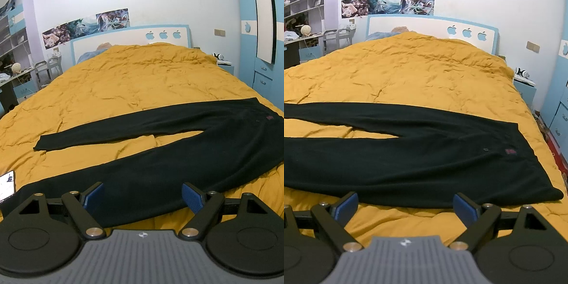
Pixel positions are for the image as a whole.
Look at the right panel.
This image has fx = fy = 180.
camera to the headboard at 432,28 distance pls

1.79 m

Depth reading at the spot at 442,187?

0.30 m

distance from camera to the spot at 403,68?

1.08 m

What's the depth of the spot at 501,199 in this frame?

0.30 m

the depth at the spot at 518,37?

1.65 m

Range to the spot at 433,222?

0.25 m

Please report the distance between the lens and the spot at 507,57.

1.83 m

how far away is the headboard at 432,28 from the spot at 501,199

2.06 m

